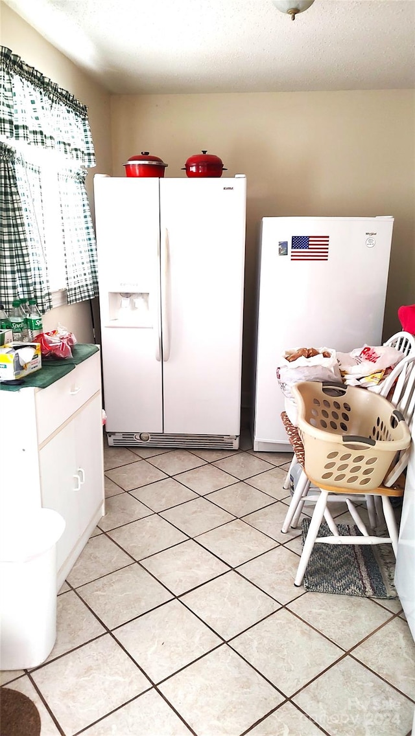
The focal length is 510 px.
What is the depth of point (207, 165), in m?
3.027
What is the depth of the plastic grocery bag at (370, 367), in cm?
240.4
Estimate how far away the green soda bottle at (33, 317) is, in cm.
202.9
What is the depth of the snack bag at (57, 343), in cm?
202.3
